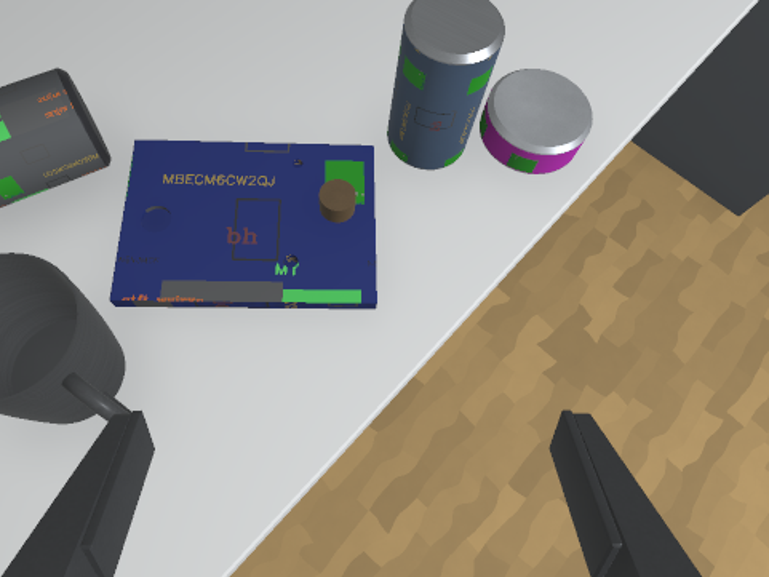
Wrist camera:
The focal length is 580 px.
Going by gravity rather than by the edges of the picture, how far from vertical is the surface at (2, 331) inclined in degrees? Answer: 5
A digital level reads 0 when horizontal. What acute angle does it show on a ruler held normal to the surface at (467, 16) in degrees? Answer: 90
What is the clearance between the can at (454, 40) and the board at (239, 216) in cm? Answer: 1.5
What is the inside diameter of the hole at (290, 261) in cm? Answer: 1.1
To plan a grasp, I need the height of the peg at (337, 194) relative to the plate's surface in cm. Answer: 1.7
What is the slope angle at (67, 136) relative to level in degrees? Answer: 54
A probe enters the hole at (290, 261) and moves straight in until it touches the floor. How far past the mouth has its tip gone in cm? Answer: 1.1
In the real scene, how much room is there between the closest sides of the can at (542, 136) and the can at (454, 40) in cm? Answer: 1.2
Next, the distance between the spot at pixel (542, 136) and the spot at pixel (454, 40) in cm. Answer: 12.3
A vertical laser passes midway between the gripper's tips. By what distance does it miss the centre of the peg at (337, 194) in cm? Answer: 20.9
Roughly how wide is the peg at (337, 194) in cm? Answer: 2.7
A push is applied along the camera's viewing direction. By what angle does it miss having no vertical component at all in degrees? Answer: 66
